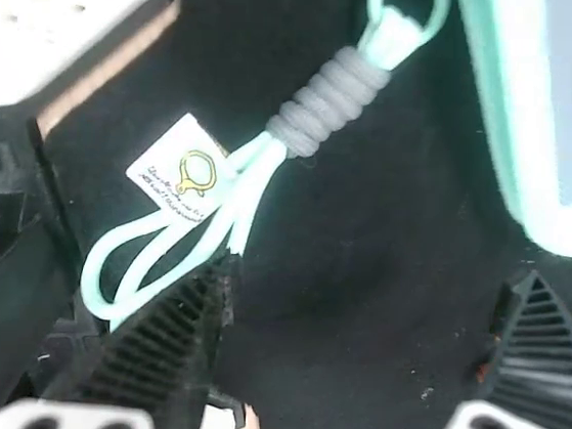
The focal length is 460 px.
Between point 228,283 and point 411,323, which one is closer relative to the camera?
point 228,283

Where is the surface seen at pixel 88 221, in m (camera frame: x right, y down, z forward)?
(-0.068, 0.002, 0.159)

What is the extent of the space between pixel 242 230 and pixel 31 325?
0.08 m

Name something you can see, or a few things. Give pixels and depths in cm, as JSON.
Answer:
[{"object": "strap tag", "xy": [182, 169], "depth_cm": 14.2}]

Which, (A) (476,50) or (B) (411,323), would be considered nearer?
(A) (476,50)

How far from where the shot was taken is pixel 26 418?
73 millimetres

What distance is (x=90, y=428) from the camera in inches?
2.85

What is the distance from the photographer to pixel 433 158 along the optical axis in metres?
0.15

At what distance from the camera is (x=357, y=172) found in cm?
15.1

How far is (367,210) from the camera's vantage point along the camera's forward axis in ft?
0.52

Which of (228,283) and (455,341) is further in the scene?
(455,341)

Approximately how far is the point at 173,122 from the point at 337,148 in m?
0.05

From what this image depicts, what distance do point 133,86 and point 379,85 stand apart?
72 mm

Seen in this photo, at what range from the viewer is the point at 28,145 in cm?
14.4

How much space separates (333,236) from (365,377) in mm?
69

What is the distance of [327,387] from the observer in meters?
0.20

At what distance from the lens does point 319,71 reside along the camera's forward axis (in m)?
0.14

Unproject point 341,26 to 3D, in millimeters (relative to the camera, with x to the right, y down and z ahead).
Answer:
(16, -53, 131)
